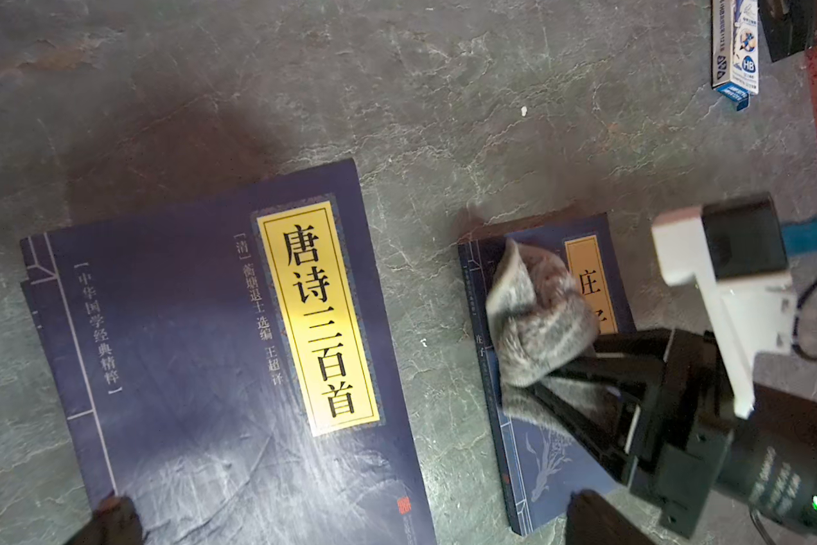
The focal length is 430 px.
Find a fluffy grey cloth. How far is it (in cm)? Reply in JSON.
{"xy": [541, 319], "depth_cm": 24.6}
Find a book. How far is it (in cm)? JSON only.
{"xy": [212, 322], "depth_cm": 17.5}
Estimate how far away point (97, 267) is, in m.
0.165
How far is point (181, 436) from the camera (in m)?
0.173
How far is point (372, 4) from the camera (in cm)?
28.0
